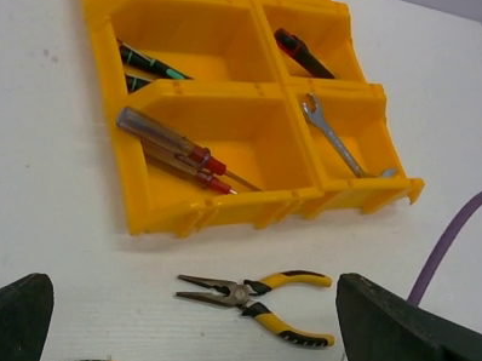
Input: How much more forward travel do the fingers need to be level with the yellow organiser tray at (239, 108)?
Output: Approximately 0.307 metres
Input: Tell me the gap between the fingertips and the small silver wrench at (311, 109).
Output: Approximately 0.376 metres
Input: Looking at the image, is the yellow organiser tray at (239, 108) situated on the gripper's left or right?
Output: Right
